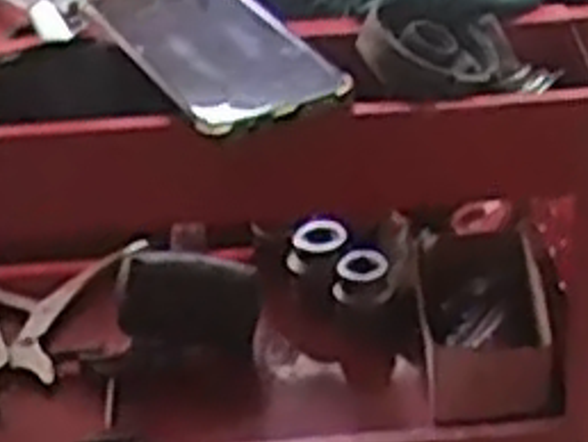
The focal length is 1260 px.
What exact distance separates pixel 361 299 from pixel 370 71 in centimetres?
38.9

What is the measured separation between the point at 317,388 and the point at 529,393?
0.604ft

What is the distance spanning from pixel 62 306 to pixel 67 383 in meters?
0.09

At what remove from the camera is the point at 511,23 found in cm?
64.4

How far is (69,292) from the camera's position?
1033mm

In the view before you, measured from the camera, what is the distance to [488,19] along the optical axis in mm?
628

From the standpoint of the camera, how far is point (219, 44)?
0.62 meters

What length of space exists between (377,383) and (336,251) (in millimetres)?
109

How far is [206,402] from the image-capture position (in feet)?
3.03

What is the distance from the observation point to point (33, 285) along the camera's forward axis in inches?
41.20

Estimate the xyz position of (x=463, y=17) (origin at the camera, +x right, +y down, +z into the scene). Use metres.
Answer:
(0.083, -0.100, 0.618)

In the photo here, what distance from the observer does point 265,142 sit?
0.58 m

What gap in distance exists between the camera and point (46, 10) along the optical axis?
2.457ft

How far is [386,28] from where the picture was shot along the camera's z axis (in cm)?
60.3

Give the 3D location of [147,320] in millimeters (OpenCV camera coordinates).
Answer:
(-108, 73, 941)

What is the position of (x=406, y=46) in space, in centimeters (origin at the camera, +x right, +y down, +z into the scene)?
(5.3, -8.2, 59.5)

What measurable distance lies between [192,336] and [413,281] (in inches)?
6.67
